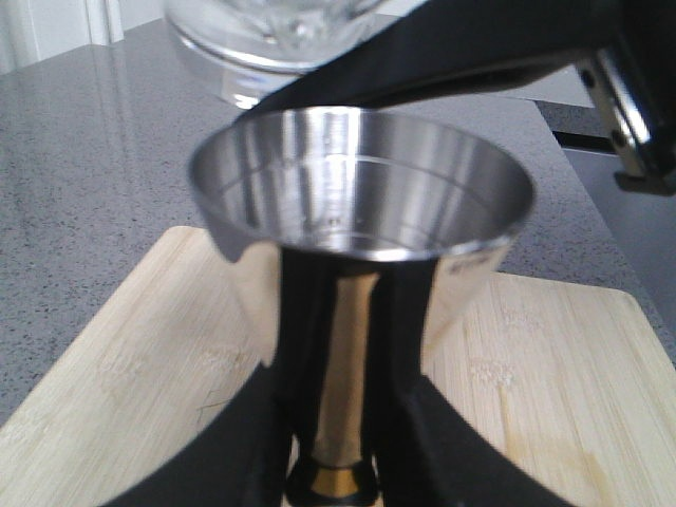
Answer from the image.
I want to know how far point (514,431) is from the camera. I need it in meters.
Its depth is about 0.211 meters.
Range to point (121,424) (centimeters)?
Around 19.8 centimeters.
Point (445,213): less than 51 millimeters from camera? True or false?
false
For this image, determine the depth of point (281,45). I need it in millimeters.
131 millimeters or so.
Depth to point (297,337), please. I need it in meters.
I'd estimate 0.065 meters.
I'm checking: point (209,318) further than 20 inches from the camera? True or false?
false
